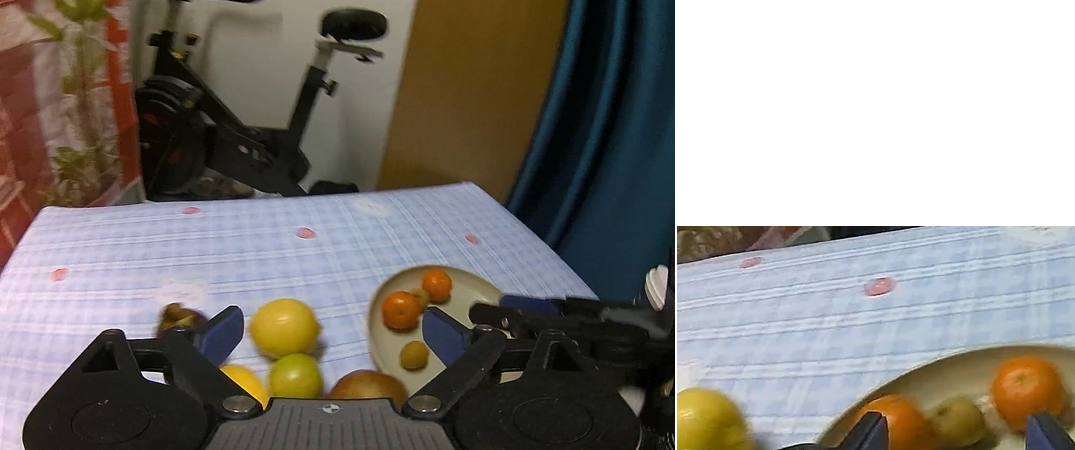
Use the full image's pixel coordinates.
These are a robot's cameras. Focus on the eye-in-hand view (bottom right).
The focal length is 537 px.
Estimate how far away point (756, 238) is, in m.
1.17
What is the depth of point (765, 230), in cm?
119.1
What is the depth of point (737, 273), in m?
0.50
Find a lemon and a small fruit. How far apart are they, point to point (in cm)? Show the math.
Lemon: at (698, 424), depth ~ 25.6 cm
Small fruit: at (961, 418), depth ~ 24.9 cm
Difference in the image plane ~ 13.9 cm
Depth difference = 25.6 - 24.9 = 0.7 cm
Straight-line distance = sqrt(difference in the image plane**2 + depth difference**2) = sqrt(13.9**2 + 0.7**2) = 13.9 cm
